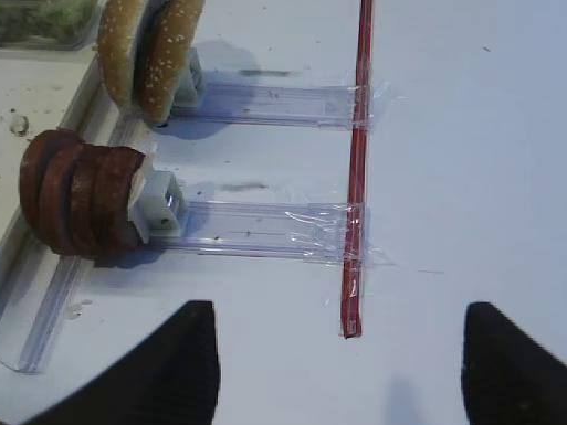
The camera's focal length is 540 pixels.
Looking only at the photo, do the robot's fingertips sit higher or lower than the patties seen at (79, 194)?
lower
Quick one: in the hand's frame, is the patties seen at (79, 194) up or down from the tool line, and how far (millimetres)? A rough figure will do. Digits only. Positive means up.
-29
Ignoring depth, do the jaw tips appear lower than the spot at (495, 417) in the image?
no
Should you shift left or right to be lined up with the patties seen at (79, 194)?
left
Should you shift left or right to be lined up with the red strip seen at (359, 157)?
right
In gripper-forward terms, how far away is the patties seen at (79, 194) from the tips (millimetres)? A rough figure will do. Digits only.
162
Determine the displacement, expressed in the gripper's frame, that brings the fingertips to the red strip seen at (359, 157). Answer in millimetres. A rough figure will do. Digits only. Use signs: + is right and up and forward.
[15, -39, 256]
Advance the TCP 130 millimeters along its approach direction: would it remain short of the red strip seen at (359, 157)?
yes
